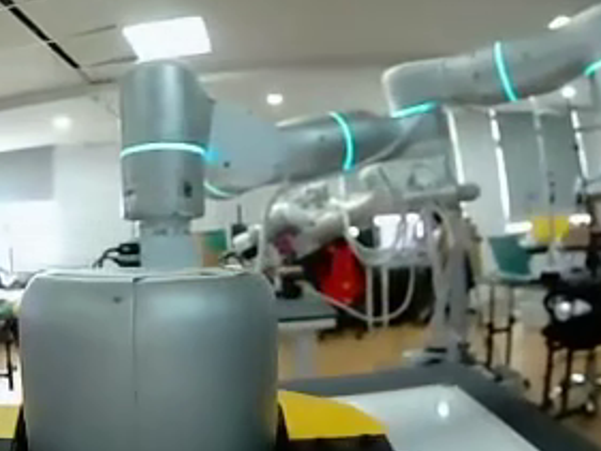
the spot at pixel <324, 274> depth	4.57 meters
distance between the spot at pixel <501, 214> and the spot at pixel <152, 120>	5.21 meters
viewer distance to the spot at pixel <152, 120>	0.47 meters
